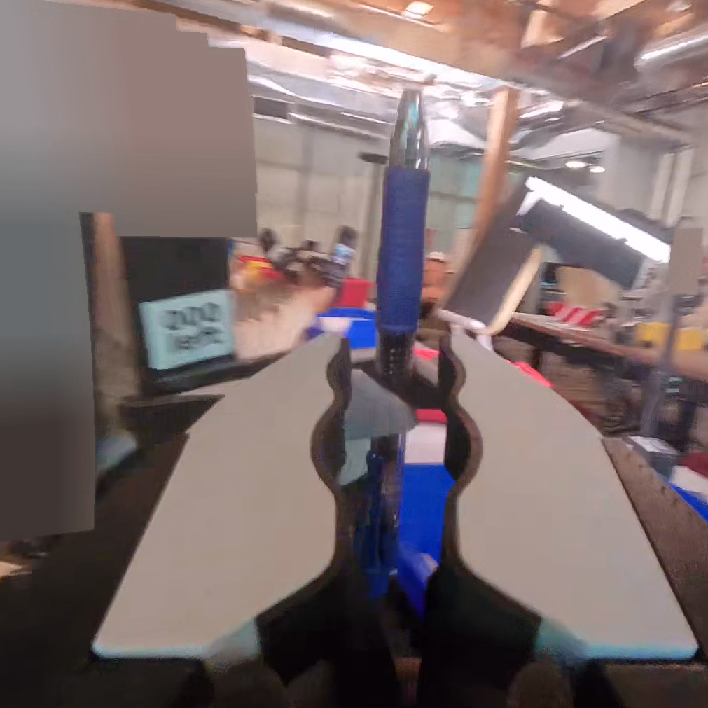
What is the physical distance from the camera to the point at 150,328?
245 mm

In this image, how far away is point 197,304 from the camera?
0.254 m

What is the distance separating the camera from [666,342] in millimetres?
986

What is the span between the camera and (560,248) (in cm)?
95.8

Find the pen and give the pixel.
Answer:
[400, 258]

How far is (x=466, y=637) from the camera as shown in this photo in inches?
2.93
